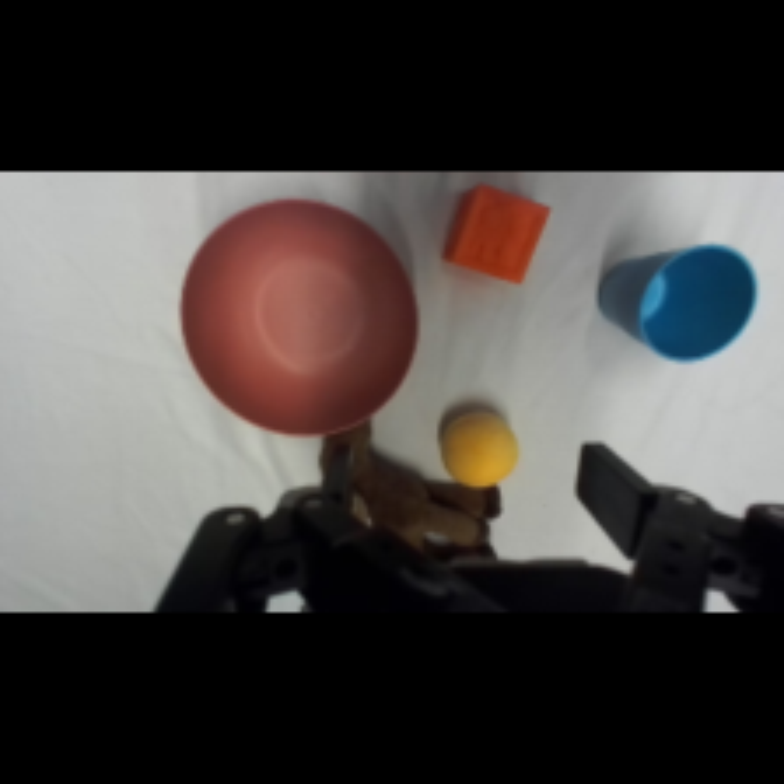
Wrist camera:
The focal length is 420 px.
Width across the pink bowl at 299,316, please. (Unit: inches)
6.9 in
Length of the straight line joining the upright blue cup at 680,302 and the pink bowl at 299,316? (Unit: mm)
318 mm
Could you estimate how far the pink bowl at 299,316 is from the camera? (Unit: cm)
37.2 cm
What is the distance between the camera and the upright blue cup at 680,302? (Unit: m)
0.345 m
